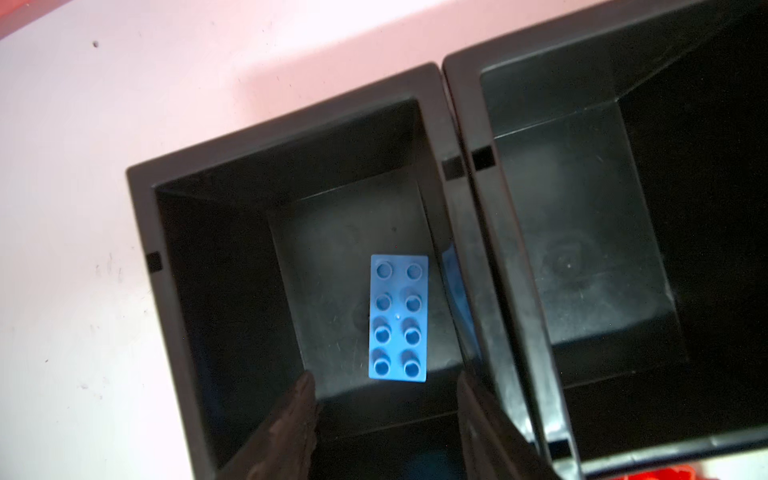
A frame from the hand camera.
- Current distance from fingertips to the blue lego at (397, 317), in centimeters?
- 5.6 cm
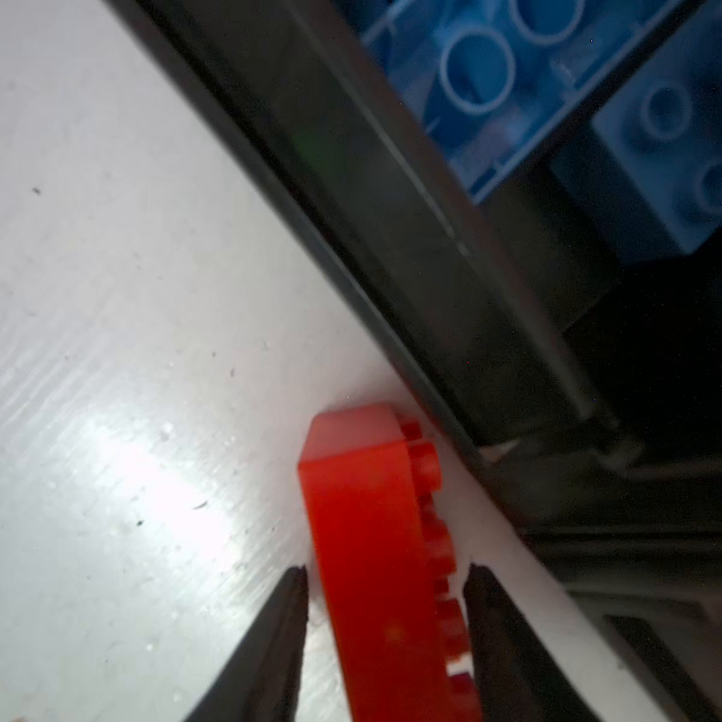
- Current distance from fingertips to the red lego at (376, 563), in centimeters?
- 2.9 cm
